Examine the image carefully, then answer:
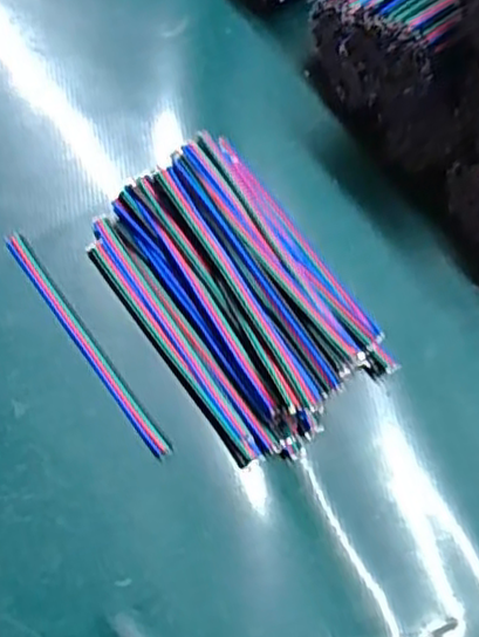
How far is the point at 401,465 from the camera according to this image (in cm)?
26.7

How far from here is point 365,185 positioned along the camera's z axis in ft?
1.015

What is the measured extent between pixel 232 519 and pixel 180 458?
2.6 centimetres

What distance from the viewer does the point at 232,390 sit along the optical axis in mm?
261

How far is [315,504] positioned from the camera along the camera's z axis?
0.842 feet

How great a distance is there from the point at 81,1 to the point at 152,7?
0.122ft

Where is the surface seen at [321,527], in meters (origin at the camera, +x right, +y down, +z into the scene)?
(0.026, 0.070, 0.254)

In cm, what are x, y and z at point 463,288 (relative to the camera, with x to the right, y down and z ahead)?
(8.2, -1.0, 29.5)

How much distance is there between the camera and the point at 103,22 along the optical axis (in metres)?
0.409

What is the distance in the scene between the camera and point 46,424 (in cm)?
25.6

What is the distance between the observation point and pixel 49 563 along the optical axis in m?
0.240

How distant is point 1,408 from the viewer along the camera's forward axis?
255 mm

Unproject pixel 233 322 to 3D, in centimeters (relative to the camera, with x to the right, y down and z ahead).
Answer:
(-0.3, 0.2, 26.0)

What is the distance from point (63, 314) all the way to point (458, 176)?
0.491ft

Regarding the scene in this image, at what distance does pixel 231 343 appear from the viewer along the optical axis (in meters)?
0.261

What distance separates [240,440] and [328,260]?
0.078 metres
